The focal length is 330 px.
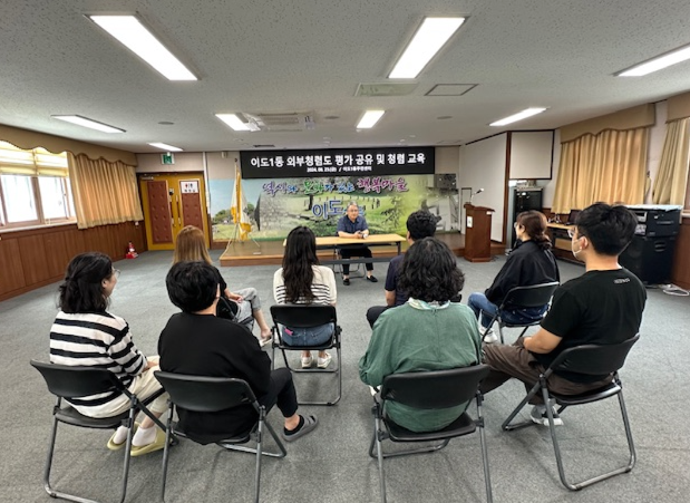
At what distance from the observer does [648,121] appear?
15.4 feet

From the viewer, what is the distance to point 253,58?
9.02 feet

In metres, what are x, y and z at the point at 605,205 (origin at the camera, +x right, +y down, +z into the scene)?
(1.18, -0.21, 1.50)

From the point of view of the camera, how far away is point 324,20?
218cm

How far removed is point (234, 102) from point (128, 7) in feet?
6.81

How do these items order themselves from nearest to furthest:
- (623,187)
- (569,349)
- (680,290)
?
(569,349)
(680,290)
(623,187)

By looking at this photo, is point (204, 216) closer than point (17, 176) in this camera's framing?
No

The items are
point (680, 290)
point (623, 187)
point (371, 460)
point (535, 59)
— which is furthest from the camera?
point (623, 187)

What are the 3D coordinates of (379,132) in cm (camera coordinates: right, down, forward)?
(66, -229, 639)

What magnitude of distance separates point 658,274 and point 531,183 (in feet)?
10.1

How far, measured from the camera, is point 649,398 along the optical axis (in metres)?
2.17

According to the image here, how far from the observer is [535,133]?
6672 millimetres

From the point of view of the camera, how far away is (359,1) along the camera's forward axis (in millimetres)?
1976

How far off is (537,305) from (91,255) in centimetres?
273

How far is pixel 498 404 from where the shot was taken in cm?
216

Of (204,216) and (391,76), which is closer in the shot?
(391,76)

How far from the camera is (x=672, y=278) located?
4.52 metres

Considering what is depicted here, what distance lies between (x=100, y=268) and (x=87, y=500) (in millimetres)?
1079

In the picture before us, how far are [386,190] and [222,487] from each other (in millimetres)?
7878

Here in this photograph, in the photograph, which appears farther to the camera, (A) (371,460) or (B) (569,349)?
(A) (371,460)

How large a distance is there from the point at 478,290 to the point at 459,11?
3.35 m

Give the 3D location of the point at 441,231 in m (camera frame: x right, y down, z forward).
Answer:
(2.67, -0.55, 9.18)

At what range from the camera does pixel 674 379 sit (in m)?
2.36
